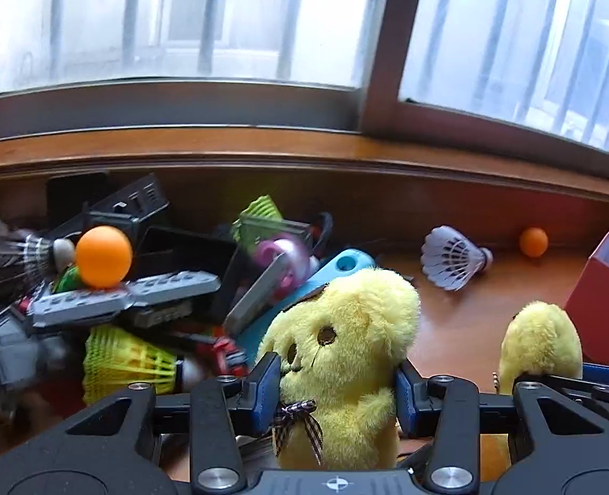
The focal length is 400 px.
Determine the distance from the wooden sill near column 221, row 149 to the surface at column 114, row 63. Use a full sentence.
The estimated distance from the surface at column 114, row 63 to the wooden sill near column 221, row 149 is 0.293 metres.
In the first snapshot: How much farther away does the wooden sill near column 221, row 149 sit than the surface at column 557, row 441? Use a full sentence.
Relative to the surface at column 557, row 441, the wooden sill near column 221, row 149 is further back by 0.316 metres.
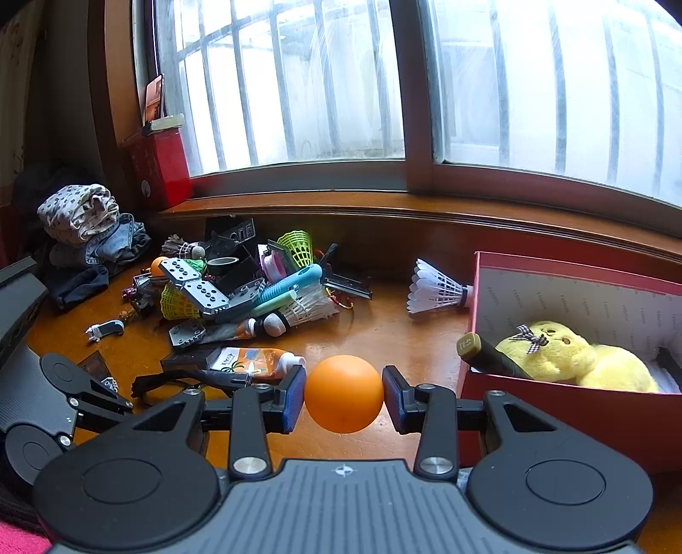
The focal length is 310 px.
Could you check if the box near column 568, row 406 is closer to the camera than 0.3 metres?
Yep
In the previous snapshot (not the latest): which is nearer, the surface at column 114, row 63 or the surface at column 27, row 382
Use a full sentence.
For the surface at column 114, row 63 versus the surface at column 27, row 382, closer to the camera is the surface at column 27, row 382.
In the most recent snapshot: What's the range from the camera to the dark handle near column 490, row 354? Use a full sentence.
The z-distance from the camera to the dark handle near column 490, row 354 is 0.155 metres.
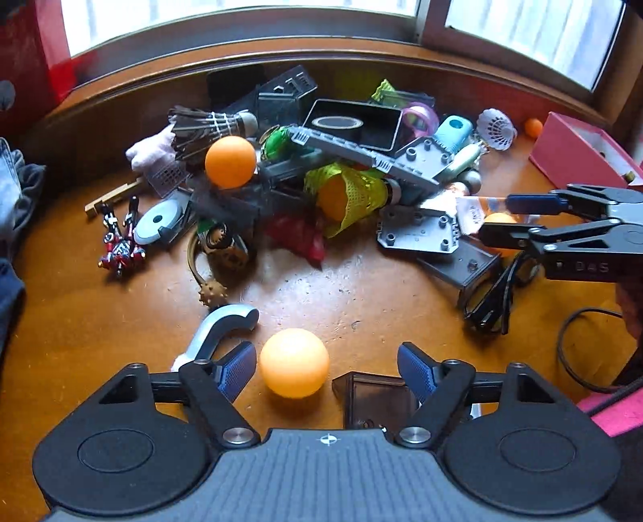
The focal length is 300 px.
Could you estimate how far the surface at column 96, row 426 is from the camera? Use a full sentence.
The photo places the surface at column 96, row 426 at a depth of 0.050 metres.
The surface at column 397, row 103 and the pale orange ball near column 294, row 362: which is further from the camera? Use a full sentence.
Of the surface at column 397, row 103 and the pale orange ball near column 294, row 362, the one with the larger depth is the surface at column 397, row 103.
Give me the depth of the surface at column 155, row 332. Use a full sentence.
The camera's distance to the surface at column 155, row 332 comes out to 0.187 metres.
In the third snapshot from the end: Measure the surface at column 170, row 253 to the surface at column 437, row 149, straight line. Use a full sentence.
Taking depth into account, the surface at column 170, row 253 and the surface at column 437, row 149 are 0.360 metres apart.
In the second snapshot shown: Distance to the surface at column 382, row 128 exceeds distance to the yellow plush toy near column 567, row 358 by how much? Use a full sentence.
The depth gap between the yellow plush toy near column 567, row 358 and the farther surface at column 382, row 128 is 0.368 metres.
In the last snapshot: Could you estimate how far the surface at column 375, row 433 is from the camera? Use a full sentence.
The range from the camera to the surface at column 375, row 433 is 0.061 metres.
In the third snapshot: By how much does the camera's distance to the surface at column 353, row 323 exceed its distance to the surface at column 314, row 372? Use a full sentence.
Compared with the surface at column 314, row 372, the surface at column 353, row 323 is farther from the lens by 0.054 metres.
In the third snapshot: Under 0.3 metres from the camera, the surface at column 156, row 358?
Yep
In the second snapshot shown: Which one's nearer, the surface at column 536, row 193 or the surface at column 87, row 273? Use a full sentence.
When the surface at column 536, row 193 and the surface at column 87, row 273 are compared by distance to the camera, the closer is the surface at column 536, row 193.
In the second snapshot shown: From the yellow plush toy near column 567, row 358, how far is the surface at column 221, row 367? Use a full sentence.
The distance of the yellow plush toy near column 567, row 358 from the surface at column 221, row 367 is about 0.338 metres.
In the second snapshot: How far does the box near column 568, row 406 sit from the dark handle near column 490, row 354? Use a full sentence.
The actual distance between the dark handle near column 490, row 354 and the box near column 568, row 406 is close to 0.062 metres.
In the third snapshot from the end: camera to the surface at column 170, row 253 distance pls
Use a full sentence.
The surface at column 170, row 253 lies at roughly 0.283 metres from the camera.
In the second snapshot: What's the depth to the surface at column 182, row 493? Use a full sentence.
The camera is separated from the surface at column 182, row 493 by 0.044 metres.
